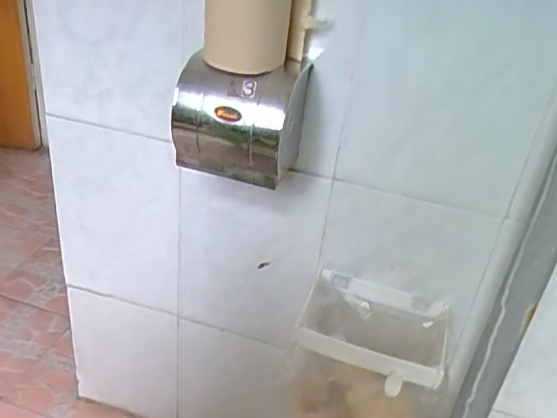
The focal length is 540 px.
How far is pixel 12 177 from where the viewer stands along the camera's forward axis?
1.678 meters

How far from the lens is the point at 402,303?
73.2 cm

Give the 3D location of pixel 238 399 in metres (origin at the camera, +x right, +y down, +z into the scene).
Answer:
(-0.067, 0.322, 0.923)

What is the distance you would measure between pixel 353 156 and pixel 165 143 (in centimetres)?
25.8

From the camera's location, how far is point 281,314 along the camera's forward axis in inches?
32.04

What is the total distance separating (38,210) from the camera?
1.565 meters

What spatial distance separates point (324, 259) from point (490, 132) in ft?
0.894

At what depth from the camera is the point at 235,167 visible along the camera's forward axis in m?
0.609

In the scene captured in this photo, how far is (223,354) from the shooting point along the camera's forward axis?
89.8 centimetres

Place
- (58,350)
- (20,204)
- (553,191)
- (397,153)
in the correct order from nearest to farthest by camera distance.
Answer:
(553,191)
(397,153)
(58,350)
(20,204)

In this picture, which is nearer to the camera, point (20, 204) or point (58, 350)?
point (58, 350)

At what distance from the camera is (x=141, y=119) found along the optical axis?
2.392 feet

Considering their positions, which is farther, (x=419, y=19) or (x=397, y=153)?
(x=397, y=153)

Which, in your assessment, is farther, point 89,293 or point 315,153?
point 89,293

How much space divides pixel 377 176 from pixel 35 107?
1301 millimetres

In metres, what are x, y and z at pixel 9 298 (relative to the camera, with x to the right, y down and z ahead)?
(-0.620, 0.206, 1.255)

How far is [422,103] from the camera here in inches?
24.33

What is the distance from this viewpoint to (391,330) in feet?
2.444

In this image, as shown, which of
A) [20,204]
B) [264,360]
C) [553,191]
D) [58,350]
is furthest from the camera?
[20,204]

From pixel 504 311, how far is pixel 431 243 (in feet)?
0.412

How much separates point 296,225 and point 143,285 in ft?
1.001

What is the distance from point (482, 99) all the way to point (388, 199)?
16.2 centimetres

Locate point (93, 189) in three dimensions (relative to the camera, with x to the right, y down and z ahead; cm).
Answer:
(-27.3, -2.9, 80.2)
